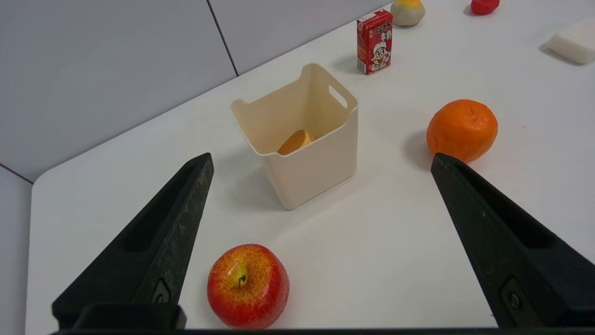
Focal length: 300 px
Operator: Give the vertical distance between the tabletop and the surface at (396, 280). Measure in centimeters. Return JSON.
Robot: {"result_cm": 0.0}
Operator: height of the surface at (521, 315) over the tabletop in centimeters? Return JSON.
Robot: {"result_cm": 24.0}
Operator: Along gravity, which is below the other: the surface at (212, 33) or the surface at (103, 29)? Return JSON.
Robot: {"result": "surface at (212, 33)"}
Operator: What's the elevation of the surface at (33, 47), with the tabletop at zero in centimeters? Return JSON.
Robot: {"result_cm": 17.4}
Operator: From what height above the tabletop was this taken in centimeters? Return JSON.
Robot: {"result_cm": 33.1}
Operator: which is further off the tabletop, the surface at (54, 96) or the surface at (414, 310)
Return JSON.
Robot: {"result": "surface at (54, 96)"}
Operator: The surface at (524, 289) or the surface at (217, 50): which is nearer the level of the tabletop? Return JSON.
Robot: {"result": "surface at (217, 50)"}
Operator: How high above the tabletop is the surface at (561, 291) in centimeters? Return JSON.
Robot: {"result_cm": 25.5}
